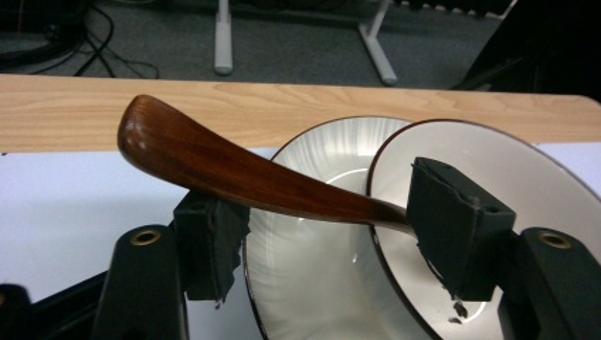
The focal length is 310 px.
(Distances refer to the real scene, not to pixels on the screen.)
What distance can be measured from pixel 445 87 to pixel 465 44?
56.3cm

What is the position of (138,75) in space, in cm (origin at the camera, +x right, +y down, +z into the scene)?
(-62.3, -36.3, 117.3)

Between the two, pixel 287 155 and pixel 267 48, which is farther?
pixel 267 48

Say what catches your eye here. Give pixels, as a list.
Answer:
- brown wooden spoon [241,173]

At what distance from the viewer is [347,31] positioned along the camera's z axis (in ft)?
5.43

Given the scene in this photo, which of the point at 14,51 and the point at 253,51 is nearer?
the point at 14,51

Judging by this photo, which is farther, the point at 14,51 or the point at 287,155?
the point at 14,51

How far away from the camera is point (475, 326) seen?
0.482 ft

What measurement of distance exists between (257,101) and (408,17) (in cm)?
200.9

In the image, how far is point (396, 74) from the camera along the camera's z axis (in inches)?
58.40

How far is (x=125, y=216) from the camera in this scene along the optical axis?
6.49 inches

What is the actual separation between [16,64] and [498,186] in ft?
4.79

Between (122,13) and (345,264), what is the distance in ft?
5.47

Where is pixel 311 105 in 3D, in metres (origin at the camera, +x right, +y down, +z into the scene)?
(0.010, -0.060, 0.283)

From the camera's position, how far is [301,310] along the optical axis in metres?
0.13

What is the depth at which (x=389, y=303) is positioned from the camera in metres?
0.10

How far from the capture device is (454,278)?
7.9 centimetres

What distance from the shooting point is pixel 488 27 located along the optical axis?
206.5 centimetres
